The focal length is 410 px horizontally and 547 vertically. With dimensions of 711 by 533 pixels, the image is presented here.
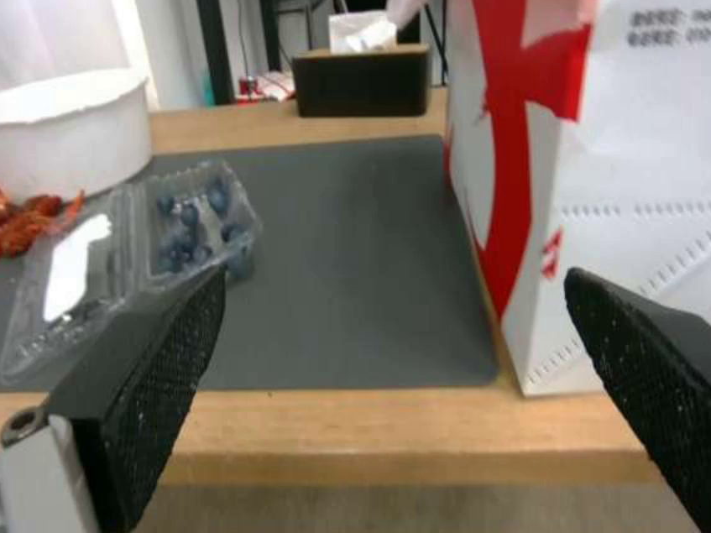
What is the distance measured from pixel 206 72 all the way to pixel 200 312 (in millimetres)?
1074

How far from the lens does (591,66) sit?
160 mm

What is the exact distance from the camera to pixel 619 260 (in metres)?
0.189

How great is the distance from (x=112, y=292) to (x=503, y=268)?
0.972 feet

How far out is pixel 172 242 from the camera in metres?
0.384

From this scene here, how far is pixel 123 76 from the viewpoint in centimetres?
63.0

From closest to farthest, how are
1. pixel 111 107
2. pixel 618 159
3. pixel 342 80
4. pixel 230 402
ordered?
pixel 618 159
pixel 230 402
pixel 111 107
pixel 342 80

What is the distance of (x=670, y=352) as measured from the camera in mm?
80

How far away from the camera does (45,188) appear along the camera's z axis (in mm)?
503

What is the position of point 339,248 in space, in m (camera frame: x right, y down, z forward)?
(-0.015, -0.012, 0.387)

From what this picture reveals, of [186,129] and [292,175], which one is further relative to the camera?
[186,129]

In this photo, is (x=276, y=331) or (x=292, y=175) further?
(x=292, y=175)

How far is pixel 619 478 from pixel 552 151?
0.136 meters

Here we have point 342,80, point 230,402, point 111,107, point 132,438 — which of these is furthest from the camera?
point 342,80

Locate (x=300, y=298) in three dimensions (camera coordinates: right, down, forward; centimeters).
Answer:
(-4.5, 2.0, 33.6)

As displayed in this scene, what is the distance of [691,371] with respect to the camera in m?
0.075

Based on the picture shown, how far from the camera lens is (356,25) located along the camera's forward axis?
0.691 meters

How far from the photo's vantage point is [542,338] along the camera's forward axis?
21.0cm

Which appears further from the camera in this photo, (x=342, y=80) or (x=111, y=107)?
(x=342, y=80)

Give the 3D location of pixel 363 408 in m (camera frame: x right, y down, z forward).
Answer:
(0.005, 0.064, 0.244)

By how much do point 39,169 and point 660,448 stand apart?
617 millimetres

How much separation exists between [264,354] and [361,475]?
4.07 inches

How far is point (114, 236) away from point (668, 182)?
416 millimetres
